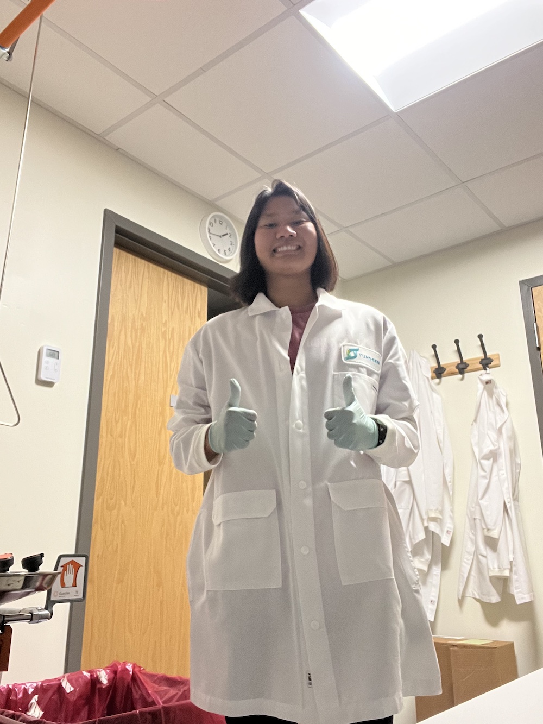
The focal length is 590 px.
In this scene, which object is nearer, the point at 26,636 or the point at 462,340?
the point at 26,636

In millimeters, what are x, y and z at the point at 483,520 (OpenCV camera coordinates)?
(966, 720, 2678)

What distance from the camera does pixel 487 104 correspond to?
2.21 meters

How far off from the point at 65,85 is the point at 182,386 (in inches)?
56.9

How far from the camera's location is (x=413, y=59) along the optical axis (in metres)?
2.16

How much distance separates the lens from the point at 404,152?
2.49 meters

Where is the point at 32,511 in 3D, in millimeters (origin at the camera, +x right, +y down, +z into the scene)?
(-757, 474, 1861)

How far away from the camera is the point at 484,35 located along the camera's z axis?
203 cm

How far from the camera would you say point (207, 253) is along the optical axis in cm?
276

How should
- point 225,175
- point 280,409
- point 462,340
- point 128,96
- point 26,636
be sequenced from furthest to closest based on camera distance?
point 462,340 > point 225,175 > point 128,96 > point 26,636 > point 280,409

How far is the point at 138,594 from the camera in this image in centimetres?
219

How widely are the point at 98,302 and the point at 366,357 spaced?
1.38m

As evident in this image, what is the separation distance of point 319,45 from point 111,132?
0.89 meters

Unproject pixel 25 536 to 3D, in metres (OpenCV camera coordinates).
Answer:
(-0.77, 0.54, 1.83)

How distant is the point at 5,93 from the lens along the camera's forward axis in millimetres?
2049

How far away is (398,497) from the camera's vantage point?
9.31 feet

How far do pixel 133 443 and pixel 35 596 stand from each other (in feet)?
2.22

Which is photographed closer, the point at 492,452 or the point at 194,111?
the point at 194,111

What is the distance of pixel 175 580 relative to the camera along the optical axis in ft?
7.66

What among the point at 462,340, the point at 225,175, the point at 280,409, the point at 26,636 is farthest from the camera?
the point at 462,340

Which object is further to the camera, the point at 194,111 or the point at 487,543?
the point at 487,543

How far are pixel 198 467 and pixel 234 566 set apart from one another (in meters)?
0.20

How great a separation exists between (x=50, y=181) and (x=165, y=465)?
117 centimetres
